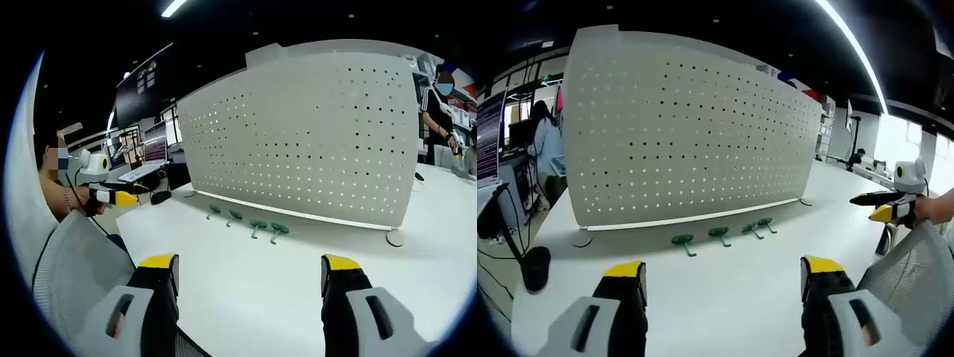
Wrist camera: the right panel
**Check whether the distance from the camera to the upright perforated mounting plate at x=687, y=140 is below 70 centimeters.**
Yes.

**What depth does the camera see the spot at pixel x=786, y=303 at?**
The depth is 19 centimeters.

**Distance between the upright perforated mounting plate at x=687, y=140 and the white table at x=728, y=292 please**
Approximately 28 centimeters.

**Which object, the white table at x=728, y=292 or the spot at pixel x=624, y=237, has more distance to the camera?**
The spot at pixel x=624, y=237 is further.

